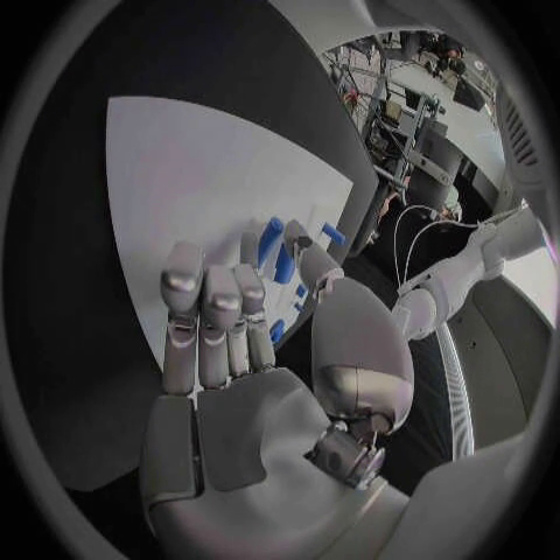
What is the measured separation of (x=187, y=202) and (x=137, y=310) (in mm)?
80

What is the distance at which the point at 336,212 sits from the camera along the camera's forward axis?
0.29m

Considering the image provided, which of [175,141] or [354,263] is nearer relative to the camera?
[175,141]

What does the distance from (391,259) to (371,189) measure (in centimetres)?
276.2

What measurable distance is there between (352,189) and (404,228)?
291.6 centimetres

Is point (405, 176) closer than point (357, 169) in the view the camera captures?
No

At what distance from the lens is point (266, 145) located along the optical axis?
0.11m

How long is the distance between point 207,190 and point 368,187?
19.98 inches

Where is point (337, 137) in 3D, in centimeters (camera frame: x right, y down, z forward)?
(8.4, -15.5, 16.8)

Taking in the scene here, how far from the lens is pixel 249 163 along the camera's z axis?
0.351 feet

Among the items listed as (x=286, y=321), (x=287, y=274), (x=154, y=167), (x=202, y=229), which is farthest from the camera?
(x=286, y=321)

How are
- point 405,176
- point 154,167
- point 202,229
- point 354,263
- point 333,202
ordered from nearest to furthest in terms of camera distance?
point 154,167
point 202,229
point 333,202
point 405,176
point 354,263

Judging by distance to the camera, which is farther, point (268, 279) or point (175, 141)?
point (268, 279)

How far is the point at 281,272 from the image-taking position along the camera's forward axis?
0.615 feet

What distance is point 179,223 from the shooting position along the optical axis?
9.2 centimetres

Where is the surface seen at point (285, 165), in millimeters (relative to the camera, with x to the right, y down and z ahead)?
(9, -87, 133)

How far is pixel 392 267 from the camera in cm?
252.5

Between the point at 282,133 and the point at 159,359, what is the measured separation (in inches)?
8.68

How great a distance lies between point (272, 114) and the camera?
96mm

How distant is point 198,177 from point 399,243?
328.5 centimetres

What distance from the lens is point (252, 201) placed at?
0.425 ft

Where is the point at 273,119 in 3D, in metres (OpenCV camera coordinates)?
(-0.002, -0.102, 0.099)

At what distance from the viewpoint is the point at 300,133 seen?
12.6 cm
